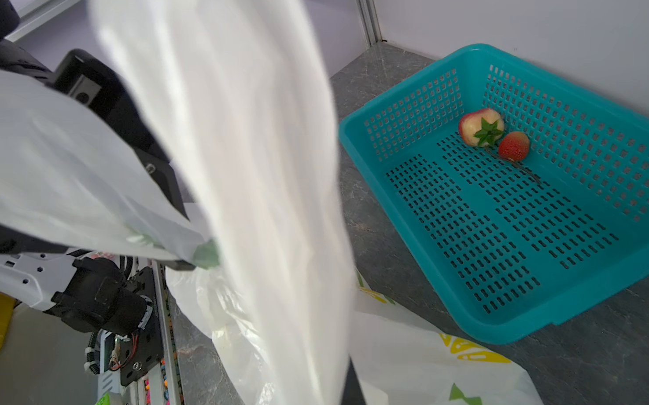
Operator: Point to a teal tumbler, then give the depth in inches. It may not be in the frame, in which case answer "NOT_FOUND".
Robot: NOT_FOUND
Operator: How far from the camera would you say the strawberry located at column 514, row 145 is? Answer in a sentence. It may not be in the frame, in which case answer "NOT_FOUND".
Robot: The estimated depth of the strawberry located at column 514, row 145 from the camera is 16.1 inches.
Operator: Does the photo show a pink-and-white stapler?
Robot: no
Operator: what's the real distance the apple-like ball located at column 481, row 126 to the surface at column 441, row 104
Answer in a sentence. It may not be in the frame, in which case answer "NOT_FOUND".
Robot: The real-world distance between the apple-like ball located at column 481, row 126 and the surface at column 441, row 104 is approximately 3.3 inches.
